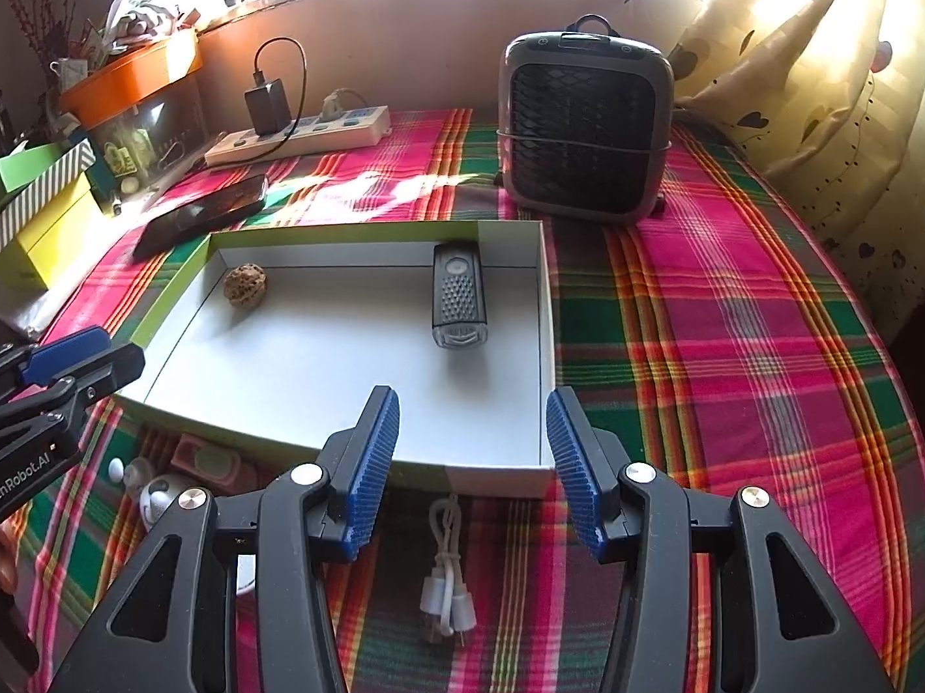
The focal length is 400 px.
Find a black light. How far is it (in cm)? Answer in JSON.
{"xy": [459, 292], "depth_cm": 20.4}
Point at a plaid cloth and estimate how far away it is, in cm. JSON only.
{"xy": [733, 328], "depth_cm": 20.4}
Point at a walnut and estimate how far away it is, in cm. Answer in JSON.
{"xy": [246, 284], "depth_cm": 22.4}
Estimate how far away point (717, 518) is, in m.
0.063
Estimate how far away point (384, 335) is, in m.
0.217
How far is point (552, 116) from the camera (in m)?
0.234
